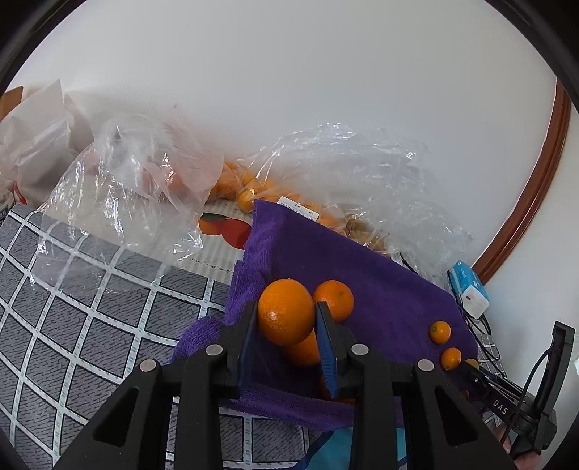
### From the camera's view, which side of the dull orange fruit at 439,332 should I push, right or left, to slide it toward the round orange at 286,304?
right

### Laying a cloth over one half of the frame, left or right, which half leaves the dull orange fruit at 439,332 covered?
right

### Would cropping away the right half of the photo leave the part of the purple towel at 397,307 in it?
no

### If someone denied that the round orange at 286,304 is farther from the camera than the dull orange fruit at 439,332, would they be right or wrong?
right

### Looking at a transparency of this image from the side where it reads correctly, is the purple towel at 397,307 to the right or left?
right

